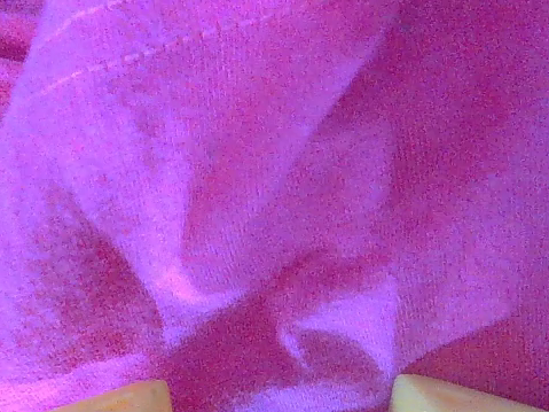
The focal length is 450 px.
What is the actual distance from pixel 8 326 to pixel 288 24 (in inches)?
3.17

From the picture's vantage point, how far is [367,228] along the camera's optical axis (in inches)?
3.22

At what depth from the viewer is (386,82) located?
0.261ft

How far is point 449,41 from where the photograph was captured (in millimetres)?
78

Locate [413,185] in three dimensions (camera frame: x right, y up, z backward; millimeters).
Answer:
(25, 4, -80)

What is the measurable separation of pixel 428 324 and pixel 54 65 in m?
0.084

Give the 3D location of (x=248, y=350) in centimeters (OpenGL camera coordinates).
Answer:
(-0.5, -2.9, -8.9)

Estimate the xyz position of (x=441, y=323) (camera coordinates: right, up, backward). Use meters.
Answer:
(0.031, -0.022, -0.081)

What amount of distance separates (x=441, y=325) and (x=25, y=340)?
83 mm

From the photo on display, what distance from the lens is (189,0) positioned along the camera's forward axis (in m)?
0.077

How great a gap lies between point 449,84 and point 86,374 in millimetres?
92

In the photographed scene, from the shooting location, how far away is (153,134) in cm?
8.1

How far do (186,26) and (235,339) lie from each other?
59 mm

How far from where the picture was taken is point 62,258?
0.088 m

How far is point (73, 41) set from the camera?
82mm

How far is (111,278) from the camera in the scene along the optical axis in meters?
0.090

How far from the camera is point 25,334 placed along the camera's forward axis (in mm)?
91

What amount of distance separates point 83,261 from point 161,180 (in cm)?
2.4
